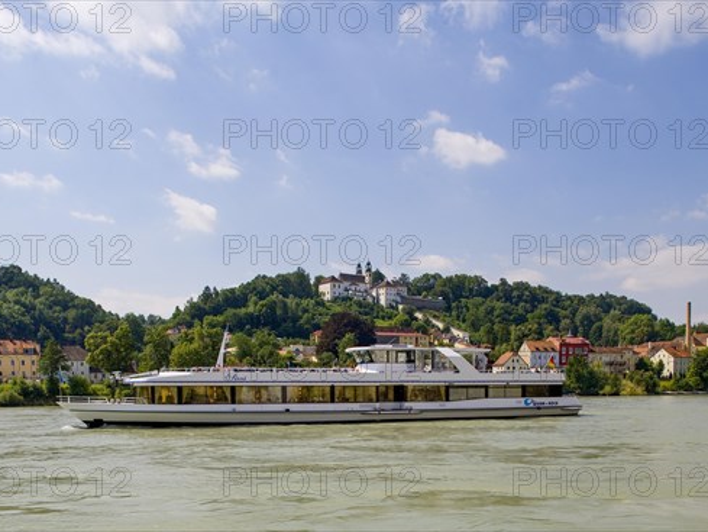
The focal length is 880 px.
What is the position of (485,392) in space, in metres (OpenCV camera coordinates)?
(6.20, 5.93, 41.43)

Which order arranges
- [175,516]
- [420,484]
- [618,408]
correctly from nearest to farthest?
[175,516] → [420,484] → [618,408]

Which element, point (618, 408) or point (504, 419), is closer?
point (504, 419)

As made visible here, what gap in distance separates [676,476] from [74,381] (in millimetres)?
56682

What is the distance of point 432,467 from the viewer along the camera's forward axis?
2304cm

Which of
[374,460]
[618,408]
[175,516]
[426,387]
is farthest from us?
[618,408]

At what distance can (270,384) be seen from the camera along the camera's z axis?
3852 cm

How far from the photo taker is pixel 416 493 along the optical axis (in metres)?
18.7

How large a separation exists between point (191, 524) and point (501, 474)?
28.5 feet

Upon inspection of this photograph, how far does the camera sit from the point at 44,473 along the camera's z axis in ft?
73.8

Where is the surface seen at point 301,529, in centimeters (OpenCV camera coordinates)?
(-89, 451, 1511)

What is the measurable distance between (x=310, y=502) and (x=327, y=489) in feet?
5.33

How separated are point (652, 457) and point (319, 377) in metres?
16.8

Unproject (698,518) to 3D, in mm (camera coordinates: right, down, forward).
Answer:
(6351, 4646, 16188)

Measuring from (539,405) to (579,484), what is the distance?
74.2 ft

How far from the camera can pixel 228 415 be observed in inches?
1465

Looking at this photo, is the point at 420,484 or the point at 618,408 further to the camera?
the point at 618,408

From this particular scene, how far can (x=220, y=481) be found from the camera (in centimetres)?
2070

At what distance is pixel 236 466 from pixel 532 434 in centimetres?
1382

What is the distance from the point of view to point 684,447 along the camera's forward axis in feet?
93.9

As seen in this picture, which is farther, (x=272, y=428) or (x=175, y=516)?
(x=272, y=428)

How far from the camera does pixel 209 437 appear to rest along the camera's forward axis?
32254mm

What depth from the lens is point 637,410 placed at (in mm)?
51827
